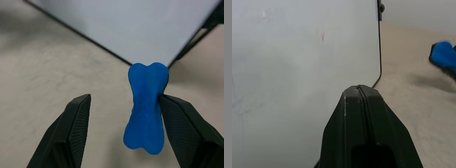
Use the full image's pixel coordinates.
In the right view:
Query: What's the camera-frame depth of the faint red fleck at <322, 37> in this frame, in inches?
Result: The camera is 6.4in from the faint red fleck at <322, 37>.
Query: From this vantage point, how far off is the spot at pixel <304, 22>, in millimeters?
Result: It's about 139mm away.
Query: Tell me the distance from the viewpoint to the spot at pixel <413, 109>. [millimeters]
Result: Depth: 286mm.
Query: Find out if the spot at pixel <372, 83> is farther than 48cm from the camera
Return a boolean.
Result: False
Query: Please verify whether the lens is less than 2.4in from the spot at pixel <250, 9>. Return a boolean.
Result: False
